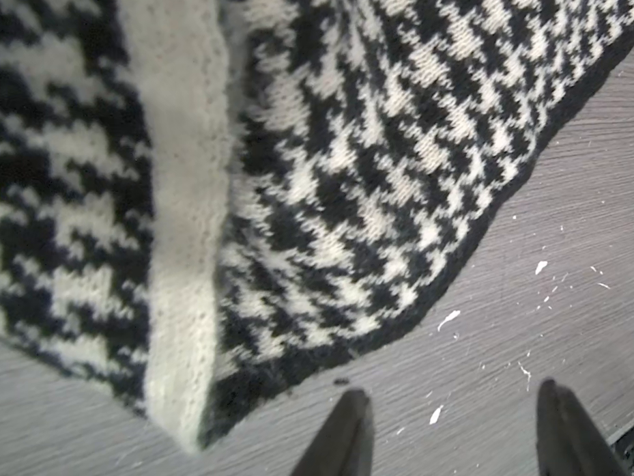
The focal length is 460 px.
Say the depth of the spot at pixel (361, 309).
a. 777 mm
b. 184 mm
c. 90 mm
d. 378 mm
b

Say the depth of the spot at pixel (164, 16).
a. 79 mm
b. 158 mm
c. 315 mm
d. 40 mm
a

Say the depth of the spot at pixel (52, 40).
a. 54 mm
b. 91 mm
b

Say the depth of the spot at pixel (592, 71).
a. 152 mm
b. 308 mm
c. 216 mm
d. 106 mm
c

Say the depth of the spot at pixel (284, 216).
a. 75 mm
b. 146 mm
b

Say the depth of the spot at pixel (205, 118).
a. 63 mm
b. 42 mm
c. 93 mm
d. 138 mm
c

